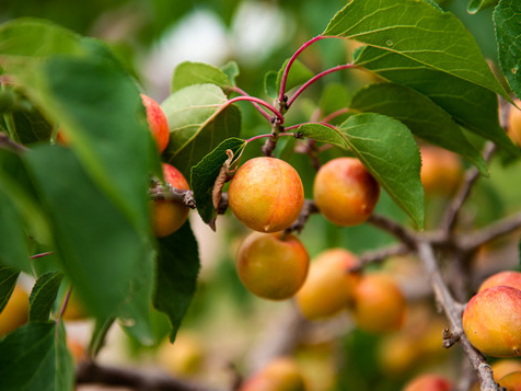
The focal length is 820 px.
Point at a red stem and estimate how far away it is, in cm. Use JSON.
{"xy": [316, 78], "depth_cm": 38.9}
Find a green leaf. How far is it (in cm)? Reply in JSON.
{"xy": [90, 233], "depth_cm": 28.2}
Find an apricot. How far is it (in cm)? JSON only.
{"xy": [266, 194], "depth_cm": 34.9}
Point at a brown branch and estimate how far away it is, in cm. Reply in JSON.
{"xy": [464, 192], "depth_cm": 49.7}
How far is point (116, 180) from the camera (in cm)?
27.1
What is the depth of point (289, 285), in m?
0.404
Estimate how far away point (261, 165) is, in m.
0.357
